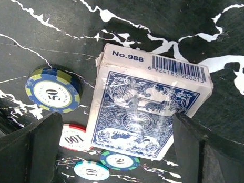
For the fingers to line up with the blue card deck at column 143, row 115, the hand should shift 18 mm right.
